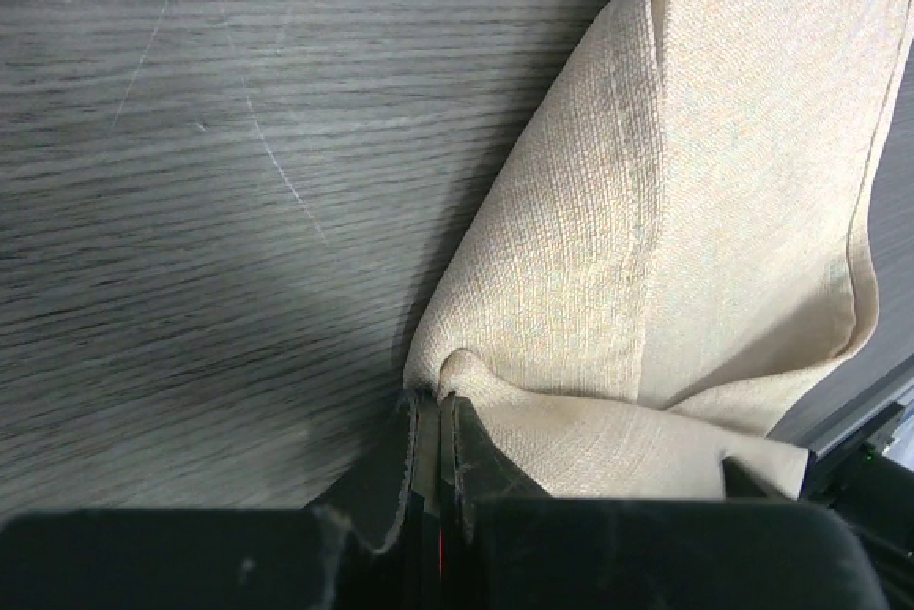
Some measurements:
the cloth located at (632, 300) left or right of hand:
Right
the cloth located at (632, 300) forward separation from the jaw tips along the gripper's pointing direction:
3.6 centimetres
